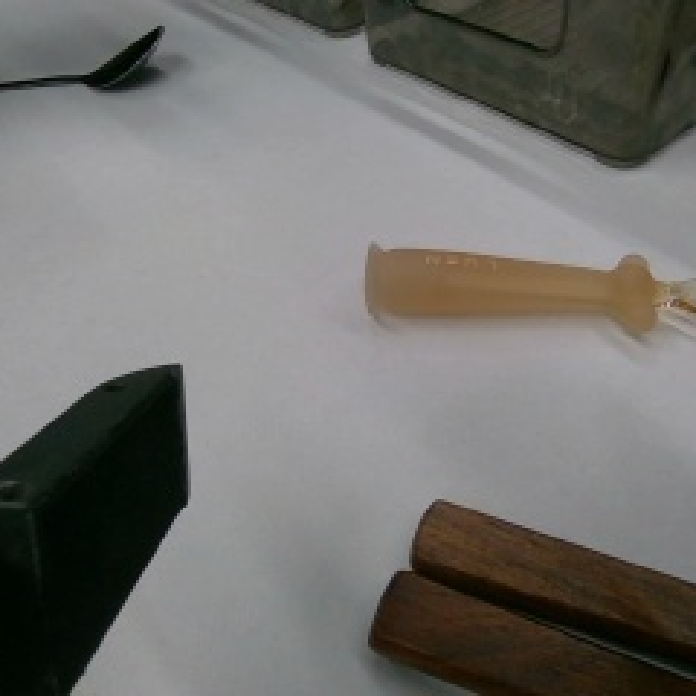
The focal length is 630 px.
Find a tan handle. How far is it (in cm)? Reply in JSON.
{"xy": [421, 282], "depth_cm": 17.4}
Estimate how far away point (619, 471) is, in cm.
14.4
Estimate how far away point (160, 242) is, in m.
0.222
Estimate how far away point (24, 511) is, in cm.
5.7
